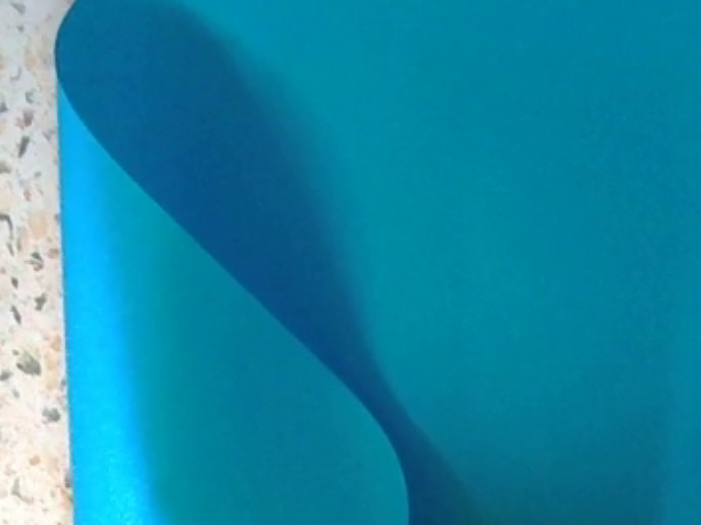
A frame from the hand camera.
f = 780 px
Q: Looking at this photo, what's the depth of pixel (601, 460)? (Unit: inches) Round it.
A: 3 in
Q: From this vantage point, how far off is pixel (301, 482)? (Unit: inches) Round it.
A: 4 in
Q: Camera-to-pixel (465, 83) range? (Unit: inches) Round it.
A: 3 in
Q: Compute the depth of pixel (8, 210) in camera coordinates. (Unit: inches) Round it.
A: 5 in
Q: What's the camera depth reading for pixel (561, 85)? (Unit: inches) Round it.
A: 3 in
